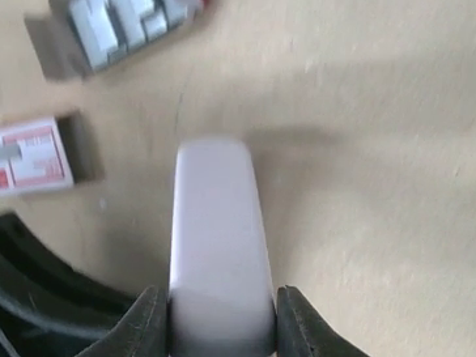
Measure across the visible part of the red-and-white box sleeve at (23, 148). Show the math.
True size ~ 3.6 cm
Edges: (18, 124), (33, 191)
Size in pixels = sqrt((33 - 18)**2 + (191 - 124)**2) = 69 px
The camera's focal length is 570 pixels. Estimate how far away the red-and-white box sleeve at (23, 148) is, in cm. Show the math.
Distance from the camera = focal length * true size / size in pixels = 570 * 3.6 / 69 = 29.7 cm
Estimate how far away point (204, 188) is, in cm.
17.5
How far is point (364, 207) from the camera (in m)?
0.236
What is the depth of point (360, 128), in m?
0.226
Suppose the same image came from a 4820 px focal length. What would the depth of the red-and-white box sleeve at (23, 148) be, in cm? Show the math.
Distance from the camera = focal length * true size / size in pixels = 4820 * 3.6 / 69 = 251.5 cm
